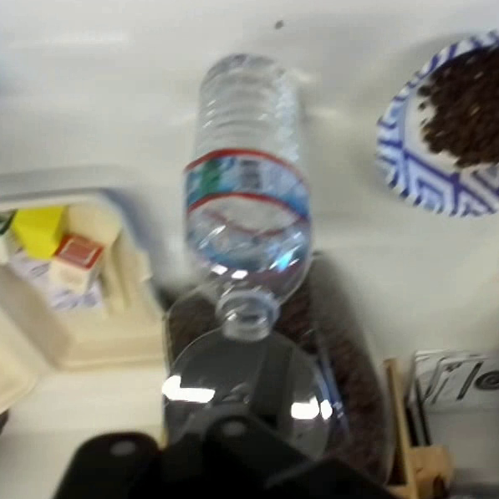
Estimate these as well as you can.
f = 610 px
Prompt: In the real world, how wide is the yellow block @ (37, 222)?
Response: That'd be about 3.4 cm.

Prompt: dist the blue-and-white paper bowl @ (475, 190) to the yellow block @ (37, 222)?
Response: About 32.1 cm apart.

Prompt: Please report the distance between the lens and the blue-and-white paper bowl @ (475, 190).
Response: Roughly 45.7 cm from the viewpoint.

